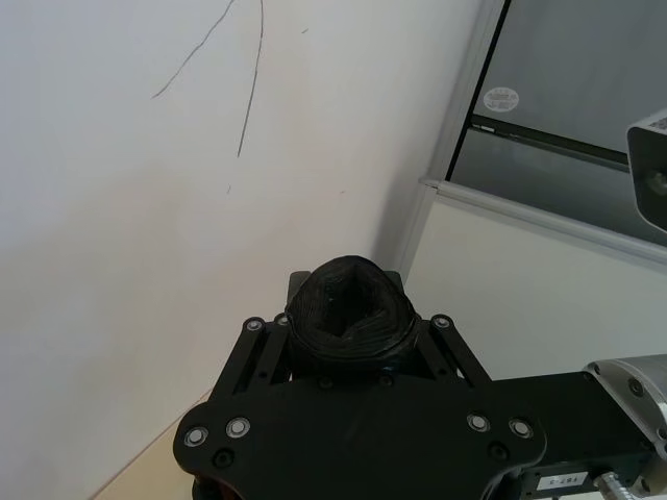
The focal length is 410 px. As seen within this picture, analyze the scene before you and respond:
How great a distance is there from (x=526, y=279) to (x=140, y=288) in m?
0.71

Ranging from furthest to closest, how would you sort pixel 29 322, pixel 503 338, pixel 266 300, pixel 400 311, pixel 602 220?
pixel 602 220, pixel 503 338, pixel 266 300, pixel 29 322, pixel 400 311

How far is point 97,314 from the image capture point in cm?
23.4

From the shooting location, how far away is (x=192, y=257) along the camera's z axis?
0.980 feet

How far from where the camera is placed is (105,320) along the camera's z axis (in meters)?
0.24

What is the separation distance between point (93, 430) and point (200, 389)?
126 mm

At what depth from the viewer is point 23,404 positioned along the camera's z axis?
0.21 metres

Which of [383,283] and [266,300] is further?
[266,300]

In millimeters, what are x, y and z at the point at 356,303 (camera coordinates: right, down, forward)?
(9, 19, 152)

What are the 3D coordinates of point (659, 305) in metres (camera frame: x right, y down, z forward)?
(0.566, 0.094, 0.704)

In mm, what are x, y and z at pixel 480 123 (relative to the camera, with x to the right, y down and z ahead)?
(406, -351, 1117)

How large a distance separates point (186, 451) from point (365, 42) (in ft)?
1.34

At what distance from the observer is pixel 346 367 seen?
12.8 cm

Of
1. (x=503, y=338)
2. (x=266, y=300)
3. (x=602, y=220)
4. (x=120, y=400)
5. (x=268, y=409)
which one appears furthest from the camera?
(x=602, y=220)

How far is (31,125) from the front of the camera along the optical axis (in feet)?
0.53

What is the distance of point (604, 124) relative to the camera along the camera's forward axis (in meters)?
1.00

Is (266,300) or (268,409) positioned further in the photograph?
(266,300)

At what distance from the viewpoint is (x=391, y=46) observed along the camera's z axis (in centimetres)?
47.9

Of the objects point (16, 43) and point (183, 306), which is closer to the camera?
point (16, 43)

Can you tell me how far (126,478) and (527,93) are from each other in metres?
1.14

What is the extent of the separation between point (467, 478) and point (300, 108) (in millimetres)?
314

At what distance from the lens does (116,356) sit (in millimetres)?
261

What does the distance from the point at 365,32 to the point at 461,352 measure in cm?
36.1
